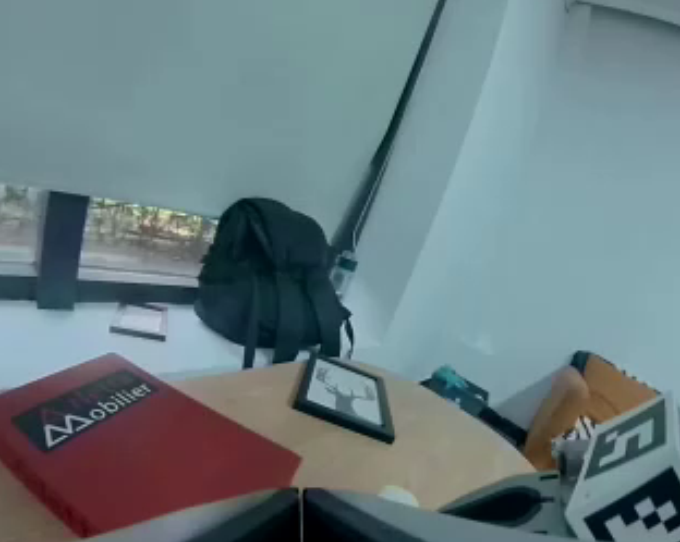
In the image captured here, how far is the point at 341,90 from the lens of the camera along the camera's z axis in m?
0.912

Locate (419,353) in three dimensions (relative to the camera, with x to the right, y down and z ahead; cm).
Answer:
(37.9, 38.0, 150.3)

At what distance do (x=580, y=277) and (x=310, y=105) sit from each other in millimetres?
1632

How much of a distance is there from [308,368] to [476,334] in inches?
63.21

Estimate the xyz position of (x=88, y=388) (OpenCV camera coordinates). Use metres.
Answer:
(-0.234, 0.103, 0.240)

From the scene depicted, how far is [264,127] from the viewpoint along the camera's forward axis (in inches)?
29.96

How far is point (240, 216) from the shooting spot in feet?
2.339

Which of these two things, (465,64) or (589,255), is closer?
(465,64)

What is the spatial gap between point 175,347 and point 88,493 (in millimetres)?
449

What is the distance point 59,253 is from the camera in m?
0.487

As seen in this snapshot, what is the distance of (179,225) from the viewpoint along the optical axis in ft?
2.552

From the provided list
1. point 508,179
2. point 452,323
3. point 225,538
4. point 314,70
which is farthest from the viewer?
point 452,323

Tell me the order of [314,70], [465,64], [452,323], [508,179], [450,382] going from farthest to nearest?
[452,323] → [508,179] → [450,382] → [465,64] → [314,70]

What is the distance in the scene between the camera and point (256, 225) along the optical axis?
0.713 m

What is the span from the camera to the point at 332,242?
1.180 m

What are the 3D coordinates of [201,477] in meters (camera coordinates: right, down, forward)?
(-0.106, 0.159, 0.208)

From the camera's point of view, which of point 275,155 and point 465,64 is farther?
point 465,64

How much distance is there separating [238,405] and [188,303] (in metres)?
0.489

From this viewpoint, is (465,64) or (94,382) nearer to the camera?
(94,382)

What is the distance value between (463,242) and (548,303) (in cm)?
76.4

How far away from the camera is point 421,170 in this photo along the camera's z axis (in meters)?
1.117

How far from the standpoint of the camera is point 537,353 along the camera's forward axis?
168.4 centimetres

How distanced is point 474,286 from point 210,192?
152.0cm
